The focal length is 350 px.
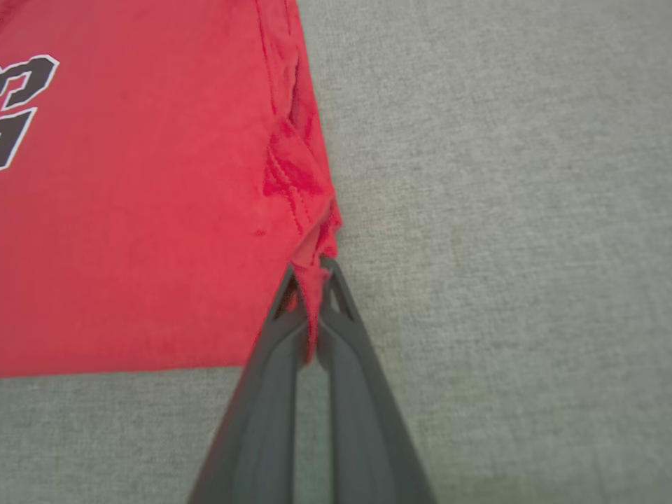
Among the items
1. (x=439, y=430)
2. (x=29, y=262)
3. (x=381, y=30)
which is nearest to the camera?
(x=439, y=430)

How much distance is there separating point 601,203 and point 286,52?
14.6 centimetres

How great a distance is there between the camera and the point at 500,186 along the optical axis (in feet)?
0.42

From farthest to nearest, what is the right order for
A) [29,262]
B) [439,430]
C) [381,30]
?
[381,30]
[29,262]
[439,430]

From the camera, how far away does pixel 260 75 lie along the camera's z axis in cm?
15.8

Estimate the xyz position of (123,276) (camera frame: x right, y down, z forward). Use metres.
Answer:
(-0.081, 0.009, 0.126)

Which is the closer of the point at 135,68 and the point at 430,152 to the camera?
the point at 430,152

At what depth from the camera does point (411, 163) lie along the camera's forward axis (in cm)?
13.5

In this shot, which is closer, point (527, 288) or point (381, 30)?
point (527, 288)

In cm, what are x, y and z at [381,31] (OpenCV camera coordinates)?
(2.2, -10.7, 16.5)

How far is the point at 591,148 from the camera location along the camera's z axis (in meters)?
0.13

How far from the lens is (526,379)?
107 millimetres

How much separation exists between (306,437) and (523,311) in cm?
8.0

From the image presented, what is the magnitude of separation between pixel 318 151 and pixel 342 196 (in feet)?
0.07

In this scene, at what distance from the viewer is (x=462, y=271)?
11.9 centimetres

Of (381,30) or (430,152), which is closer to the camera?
(430,152)

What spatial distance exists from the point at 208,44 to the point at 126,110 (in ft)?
0.18

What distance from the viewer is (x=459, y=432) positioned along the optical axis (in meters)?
0.10

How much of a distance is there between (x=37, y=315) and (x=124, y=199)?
56 millimetres

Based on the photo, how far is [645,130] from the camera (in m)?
0.13

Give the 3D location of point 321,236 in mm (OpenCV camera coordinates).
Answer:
(-5, -5, 114)

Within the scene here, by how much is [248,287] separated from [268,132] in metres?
0.07

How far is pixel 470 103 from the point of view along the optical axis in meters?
0.14
